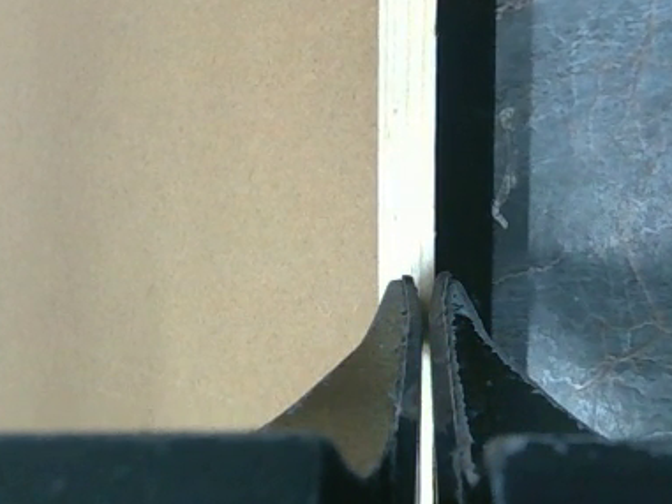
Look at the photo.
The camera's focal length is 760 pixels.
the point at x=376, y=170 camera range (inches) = 6.8
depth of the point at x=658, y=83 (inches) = 5.2
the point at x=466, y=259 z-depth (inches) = 6.2
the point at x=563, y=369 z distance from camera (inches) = 6.0
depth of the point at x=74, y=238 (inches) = 10.7
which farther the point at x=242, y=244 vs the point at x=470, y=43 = point at x=242, y=244
